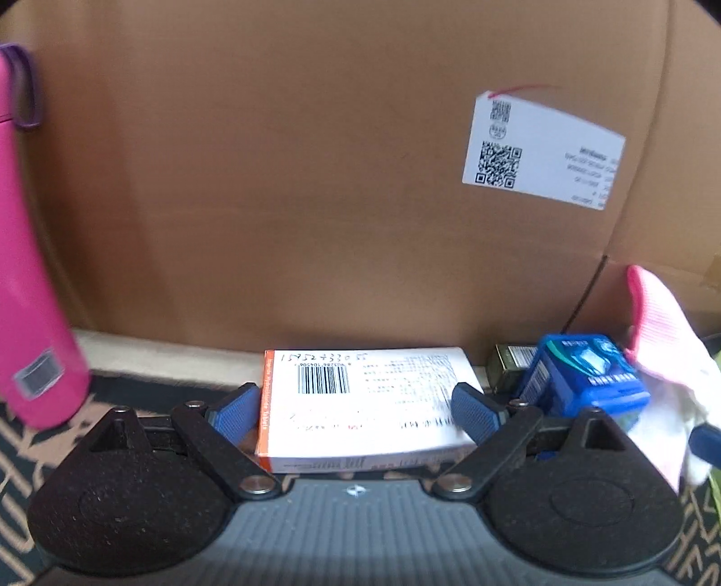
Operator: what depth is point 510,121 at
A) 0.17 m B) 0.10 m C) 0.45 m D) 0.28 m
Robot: B
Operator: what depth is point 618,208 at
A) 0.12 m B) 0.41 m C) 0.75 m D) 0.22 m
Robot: A
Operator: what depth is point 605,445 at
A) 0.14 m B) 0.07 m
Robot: B
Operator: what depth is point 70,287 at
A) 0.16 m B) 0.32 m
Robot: A
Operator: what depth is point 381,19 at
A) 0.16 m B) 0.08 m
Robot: B
